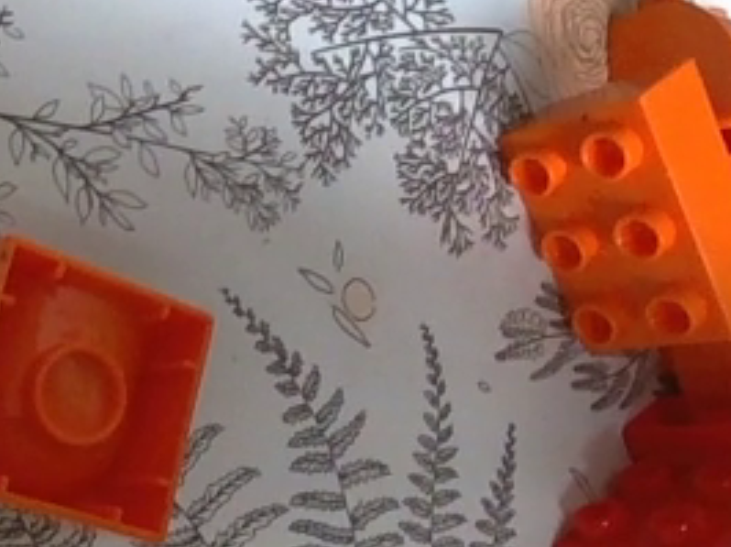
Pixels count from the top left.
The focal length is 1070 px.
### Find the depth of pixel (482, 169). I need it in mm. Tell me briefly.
Roughly 213mm.

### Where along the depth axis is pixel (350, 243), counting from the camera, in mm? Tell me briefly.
About 188mm.

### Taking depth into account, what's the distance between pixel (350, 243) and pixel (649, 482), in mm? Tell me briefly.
Looks like 79mm.

